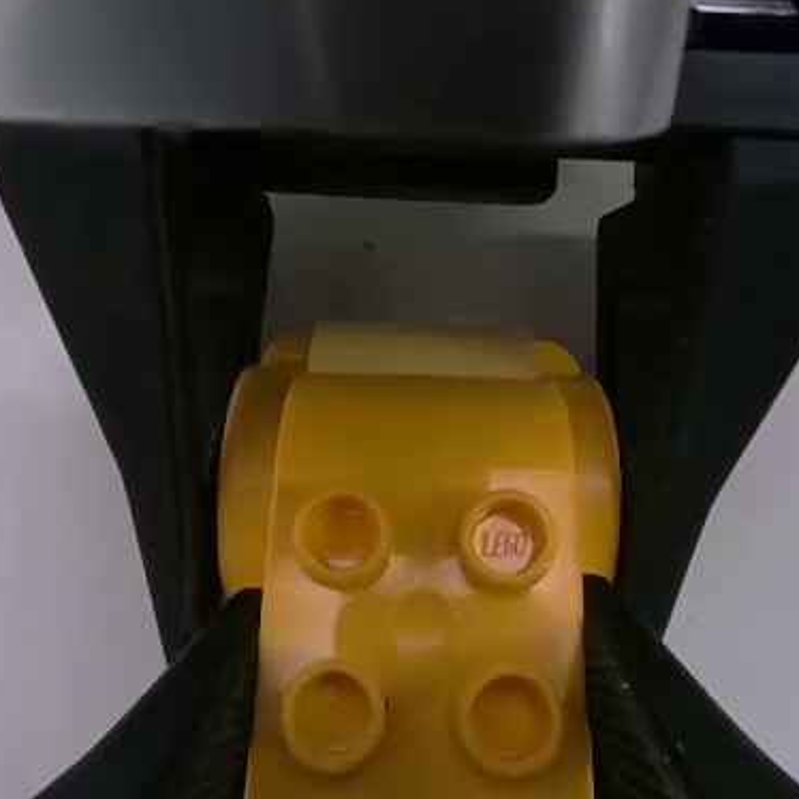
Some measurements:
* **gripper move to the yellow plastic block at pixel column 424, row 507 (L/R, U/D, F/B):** 0cm to the right, then 2cm up, then 0cm back
